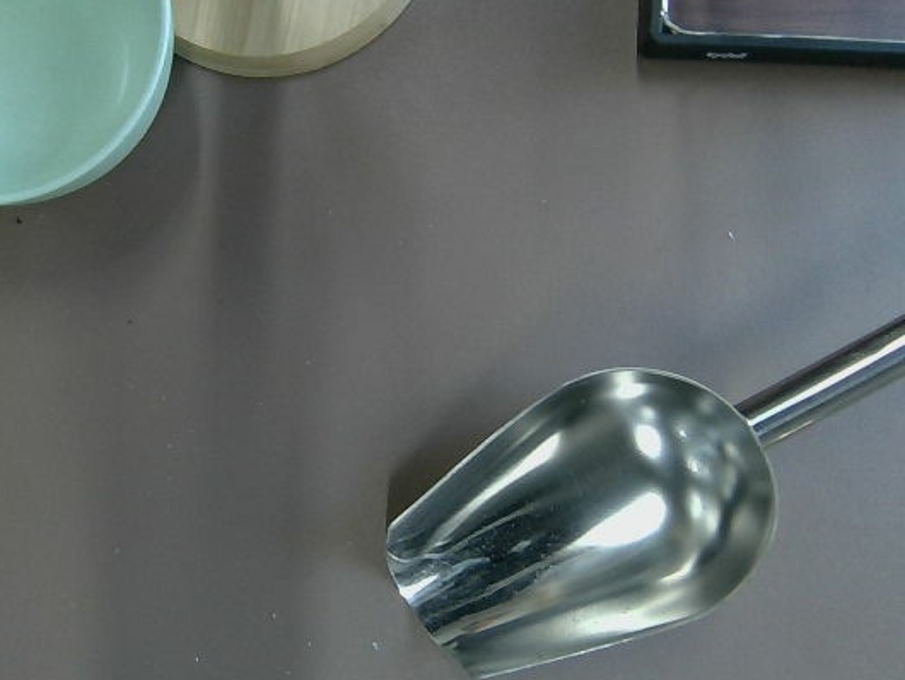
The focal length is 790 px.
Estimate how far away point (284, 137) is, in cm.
33.7
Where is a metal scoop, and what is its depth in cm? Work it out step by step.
Location: (591, 516)
Endpoints: (621, 370), (702, 611)
Apparent span = sqrt((702 - 621)^2 + (611 - 370)^2) = 254 px
Real span: about 9.3 cm
Depth = focal length * real span / apparent span = 790 * 9.3 / 254 = 28.9 cm
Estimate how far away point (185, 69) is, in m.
0.339
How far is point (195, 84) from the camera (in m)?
0.339
